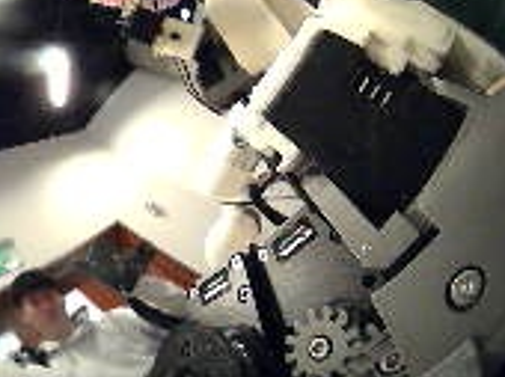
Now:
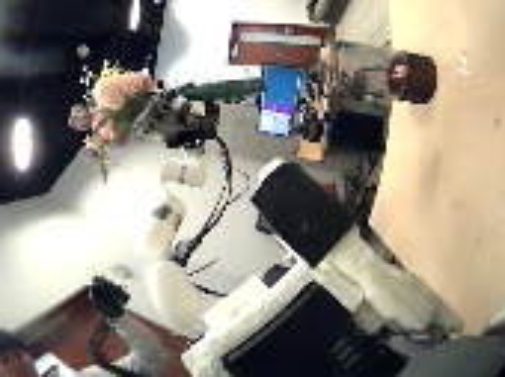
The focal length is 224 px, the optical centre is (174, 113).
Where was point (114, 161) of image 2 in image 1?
[151, 98]
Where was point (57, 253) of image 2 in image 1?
[93, 188]
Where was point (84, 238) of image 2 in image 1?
[119, 174]
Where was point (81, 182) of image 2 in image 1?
[117, 119]
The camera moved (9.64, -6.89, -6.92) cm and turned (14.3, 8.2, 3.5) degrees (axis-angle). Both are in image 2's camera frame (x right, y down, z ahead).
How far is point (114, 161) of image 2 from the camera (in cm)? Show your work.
In image 1: (151, 98)
Lens distortion: small
Corrected for the turn = (151, 98) rotated by (-14.3, -8.2, -3.5) degrees = (118, 157)
Disparity in x = 118 - 114 = 4 px, too small to triangulate
Estimated depth ≈ 317.0 cm
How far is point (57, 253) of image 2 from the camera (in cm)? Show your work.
In image 1: (93, 188)
Lens distortion: too large to triangulate
Estimated depth ≈ 171.9 cm
